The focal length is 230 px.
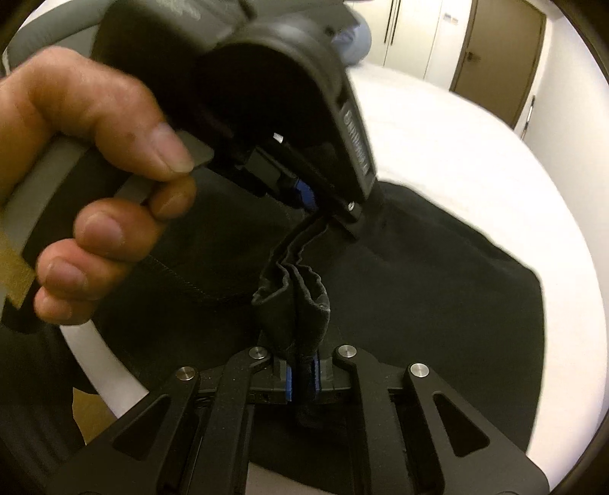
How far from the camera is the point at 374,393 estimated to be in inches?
2.40

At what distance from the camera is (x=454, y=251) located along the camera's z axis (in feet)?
0.623

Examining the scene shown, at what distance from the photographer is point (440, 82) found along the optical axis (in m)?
1.976

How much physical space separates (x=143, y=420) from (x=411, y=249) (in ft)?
0.696

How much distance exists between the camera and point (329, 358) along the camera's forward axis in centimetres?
8.5

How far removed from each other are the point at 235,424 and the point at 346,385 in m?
0.041

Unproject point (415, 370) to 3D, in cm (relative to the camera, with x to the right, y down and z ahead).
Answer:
(4.0, 4.3, 7.2)

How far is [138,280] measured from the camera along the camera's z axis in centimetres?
15.8

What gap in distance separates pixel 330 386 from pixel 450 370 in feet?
0.411

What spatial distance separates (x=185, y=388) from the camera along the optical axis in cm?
6.1

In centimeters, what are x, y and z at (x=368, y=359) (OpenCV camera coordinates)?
(2.3, 4.0, 8.0)

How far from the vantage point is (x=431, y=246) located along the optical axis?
0.633 ft

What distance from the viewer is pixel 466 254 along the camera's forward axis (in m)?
0.188

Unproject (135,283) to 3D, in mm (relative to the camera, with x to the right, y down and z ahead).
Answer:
(-140, 25, 156)

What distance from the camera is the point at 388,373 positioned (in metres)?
0.077
